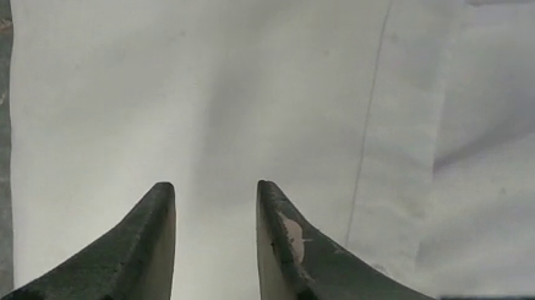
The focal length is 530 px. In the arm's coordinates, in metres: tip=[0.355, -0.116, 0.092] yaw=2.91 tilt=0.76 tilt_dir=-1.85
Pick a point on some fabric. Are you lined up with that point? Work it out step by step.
Fabric: pixel (191, 71)
Where the gripper would land if lowered vertically: (208, 163)
Error right in the image ~ -0.006 m
Error up in the image ~ 0.034 m
Image right, in the arm's axes = (cos(yaw), sin(yaw)) = (cos(2.91), sin(2.91)) = (-0.973, 0.230)
Image up, in the arm's axes = (-sin(yaw), cos(yaw)) = (-0.230, -0.973)
Move = error right * image right + error up * image up = -0.006 * (-0.973, 0.230) + 0.034 * (-0.230, -0.973) = (-0.002, -0.034) m
Goal = tip + move = (0.355, -0.116) + (-0.002, -0.034) = (0.353, -0.150) m
Distance to move = sqrt((-0.002)**2 + (-0.034)**2) = 0.034 m
Lined up (within 0.02 m)? 0.034 >= 0.02, so no
